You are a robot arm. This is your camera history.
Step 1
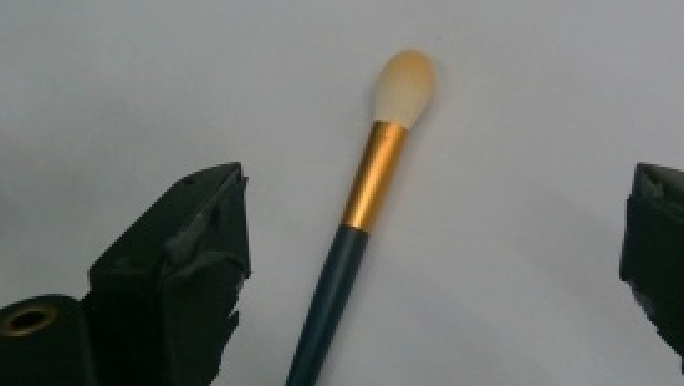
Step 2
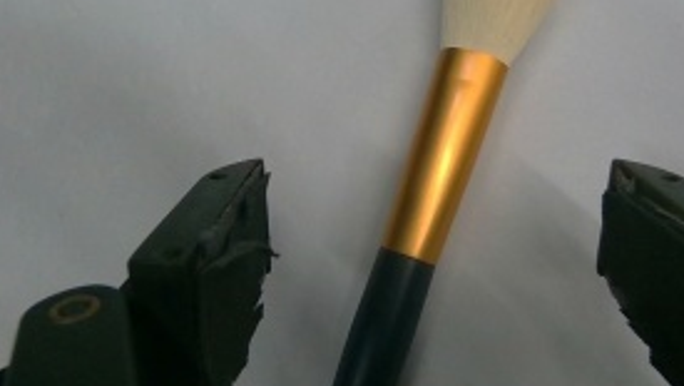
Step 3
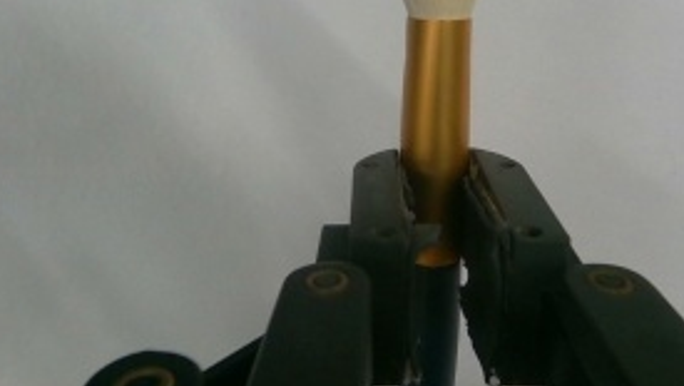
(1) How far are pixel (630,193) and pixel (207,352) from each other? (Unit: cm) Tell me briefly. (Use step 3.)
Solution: From pixel (630,193) to pixel (207,352) it is 14 cm.
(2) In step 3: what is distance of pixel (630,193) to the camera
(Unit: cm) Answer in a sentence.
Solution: The estimated depth of pixel (630,193) from the camera is 16 cm.
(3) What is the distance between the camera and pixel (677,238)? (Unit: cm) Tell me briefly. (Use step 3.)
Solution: Judging by eye, pixel (677,238) is 16 cm from the camera.
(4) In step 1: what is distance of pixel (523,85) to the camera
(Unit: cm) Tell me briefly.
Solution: Measured from the camera, pixel (523,85) is 22 cm away.
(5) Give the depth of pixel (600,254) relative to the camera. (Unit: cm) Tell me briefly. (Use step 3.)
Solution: The distance from the camera to pixel (600,254) is 16 cm.
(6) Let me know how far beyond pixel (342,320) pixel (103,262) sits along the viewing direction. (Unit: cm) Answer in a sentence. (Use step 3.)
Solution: The camera's distance to pixel (103,262) is greater than its distance to pixel (342,320) by 12 cm.
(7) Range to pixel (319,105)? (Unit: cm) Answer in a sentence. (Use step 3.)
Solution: From where the picture was taken, pixel (319,105) is about 18 cm away.
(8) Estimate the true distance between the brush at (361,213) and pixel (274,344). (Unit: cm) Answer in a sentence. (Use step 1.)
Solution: Taking depth into account, the brush at (361,213) and pixel (274,344) are 6 cm apart.
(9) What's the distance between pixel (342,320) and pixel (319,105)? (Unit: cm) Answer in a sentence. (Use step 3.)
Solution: A string stretched from pixel (342,320) to pixel (319,105) would measure 12 cm.
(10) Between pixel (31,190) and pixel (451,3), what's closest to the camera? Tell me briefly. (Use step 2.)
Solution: Depth-wise, of pixel (31,190) and pixel (451,3), the nearer is pixel (451,3).
